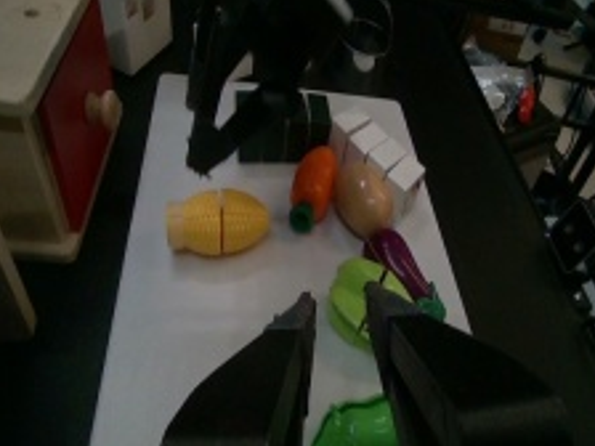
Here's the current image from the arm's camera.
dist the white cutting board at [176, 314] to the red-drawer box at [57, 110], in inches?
4.8 inches
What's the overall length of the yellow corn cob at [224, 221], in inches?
2.7 inches
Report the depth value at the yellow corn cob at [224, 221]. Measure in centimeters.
29.8 centimeters
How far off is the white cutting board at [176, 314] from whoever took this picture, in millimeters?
287 millimeters
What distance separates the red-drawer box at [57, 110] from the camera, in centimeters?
25.7 centimeters
